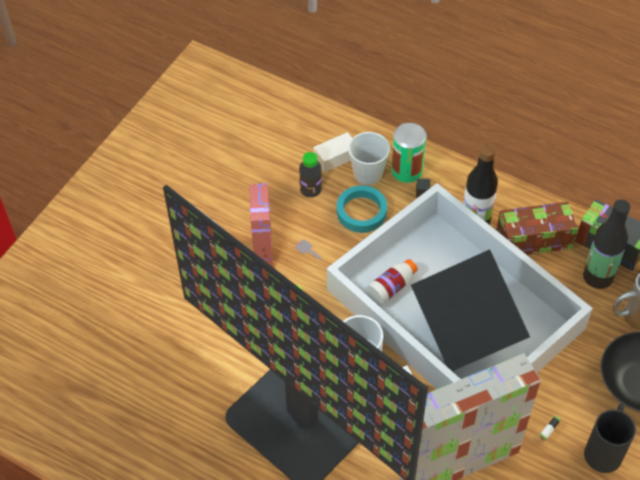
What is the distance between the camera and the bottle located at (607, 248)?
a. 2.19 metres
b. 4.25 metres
a
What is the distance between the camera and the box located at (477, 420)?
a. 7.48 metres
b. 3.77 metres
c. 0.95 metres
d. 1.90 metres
d
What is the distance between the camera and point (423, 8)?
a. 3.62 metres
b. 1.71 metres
a
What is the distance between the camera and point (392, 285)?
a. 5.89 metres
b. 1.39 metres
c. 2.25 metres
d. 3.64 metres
c
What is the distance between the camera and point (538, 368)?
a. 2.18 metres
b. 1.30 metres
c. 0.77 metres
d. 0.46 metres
a
